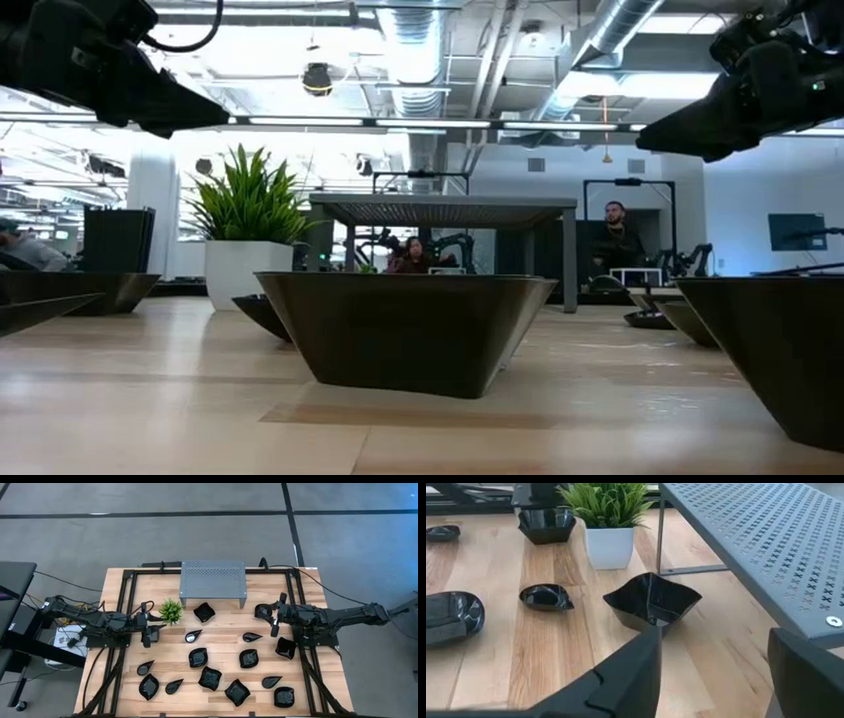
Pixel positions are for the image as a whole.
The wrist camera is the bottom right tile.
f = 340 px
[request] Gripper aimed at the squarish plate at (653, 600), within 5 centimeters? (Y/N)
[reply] N.
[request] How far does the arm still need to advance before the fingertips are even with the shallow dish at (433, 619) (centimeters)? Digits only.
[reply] 20.9
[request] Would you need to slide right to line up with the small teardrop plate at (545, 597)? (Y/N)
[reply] N.
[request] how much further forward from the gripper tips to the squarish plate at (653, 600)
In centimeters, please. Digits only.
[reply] 28.4
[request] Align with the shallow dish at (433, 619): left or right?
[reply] left
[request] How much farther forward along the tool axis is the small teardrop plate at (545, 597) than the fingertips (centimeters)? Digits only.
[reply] 28.2
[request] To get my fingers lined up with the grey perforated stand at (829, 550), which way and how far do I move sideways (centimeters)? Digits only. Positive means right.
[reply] 11.9
